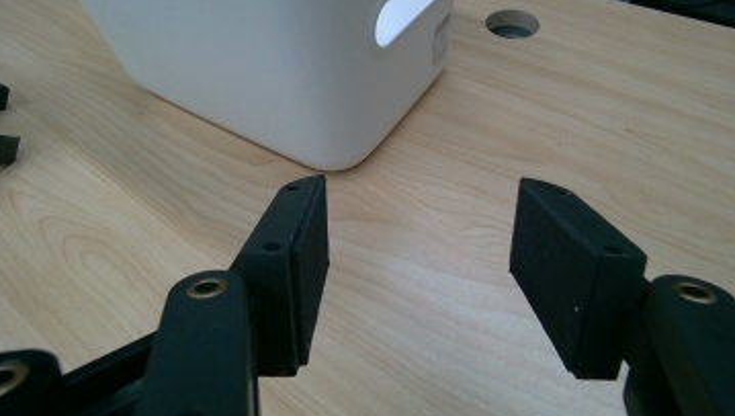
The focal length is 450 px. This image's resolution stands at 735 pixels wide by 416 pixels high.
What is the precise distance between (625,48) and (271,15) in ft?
1.035

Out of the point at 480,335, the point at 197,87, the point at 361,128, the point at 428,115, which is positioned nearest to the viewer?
the point at 480,335

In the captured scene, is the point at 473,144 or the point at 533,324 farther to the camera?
the point at 473,144

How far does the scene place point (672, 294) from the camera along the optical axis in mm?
65

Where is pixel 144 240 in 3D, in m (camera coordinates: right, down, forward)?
(-0.147, 0.021, 0.298)

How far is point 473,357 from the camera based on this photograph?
23.3 cm

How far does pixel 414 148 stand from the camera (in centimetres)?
32.4

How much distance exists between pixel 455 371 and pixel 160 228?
0.689ft

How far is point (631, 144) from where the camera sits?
12.10 inches

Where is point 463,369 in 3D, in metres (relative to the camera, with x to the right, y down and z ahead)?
(0.050, 0.083, 0.230)

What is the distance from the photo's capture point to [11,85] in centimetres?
42.3

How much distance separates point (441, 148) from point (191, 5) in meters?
0.182

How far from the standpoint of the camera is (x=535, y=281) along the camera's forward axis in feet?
0.302

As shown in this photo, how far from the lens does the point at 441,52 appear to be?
0.329 meters

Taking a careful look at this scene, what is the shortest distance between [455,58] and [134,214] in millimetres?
282

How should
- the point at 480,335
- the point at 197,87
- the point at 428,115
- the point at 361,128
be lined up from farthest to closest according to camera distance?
1. the point at 428,115
2. the point at 197,87
3. the point at 361,128
4. the point at 480,335

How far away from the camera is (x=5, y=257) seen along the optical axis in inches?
11.89

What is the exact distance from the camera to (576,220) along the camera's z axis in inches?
3.21

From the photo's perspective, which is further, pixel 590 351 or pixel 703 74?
pixel 703 74

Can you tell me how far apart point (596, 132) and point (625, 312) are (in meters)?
0.284

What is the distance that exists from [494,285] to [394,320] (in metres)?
0.061

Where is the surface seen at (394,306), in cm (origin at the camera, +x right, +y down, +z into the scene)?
(1.5, 5.6, 25.4)

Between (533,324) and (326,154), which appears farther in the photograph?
(326,154)
